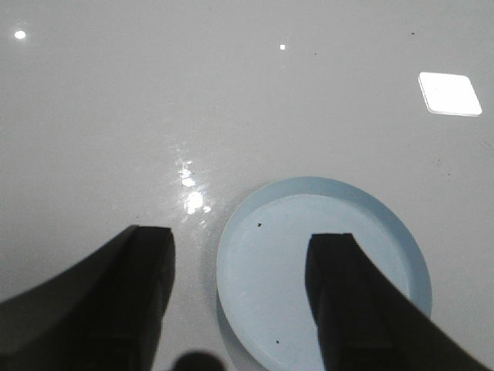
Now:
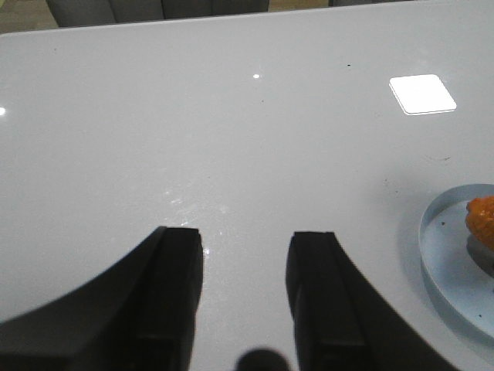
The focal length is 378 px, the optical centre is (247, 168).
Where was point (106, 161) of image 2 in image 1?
[138, 84]
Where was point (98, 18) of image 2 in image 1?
out of view
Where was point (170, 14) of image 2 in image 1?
out of view
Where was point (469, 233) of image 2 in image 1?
out of view
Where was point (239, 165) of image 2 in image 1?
[281, 114]
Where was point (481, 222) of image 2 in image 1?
out of view
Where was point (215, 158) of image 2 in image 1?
[256, 103]
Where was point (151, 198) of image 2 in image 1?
[183, 131]
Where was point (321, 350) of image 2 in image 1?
on the gripper
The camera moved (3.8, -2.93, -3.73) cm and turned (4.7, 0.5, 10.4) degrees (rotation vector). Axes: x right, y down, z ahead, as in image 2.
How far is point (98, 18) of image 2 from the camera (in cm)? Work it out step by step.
Same point in image 1: out of view, so can't triangulate
Depth ≈ 87.3 cm
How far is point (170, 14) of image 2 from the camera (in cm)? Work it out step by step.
Same point in image 1: out of view, so can't triangulate
Depth ≈ 98.0 cm
